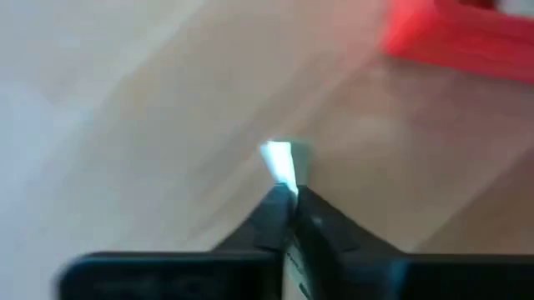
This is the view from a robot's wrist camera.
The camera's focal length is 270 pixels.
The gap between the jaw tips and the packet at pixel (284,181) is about 0.3 in.
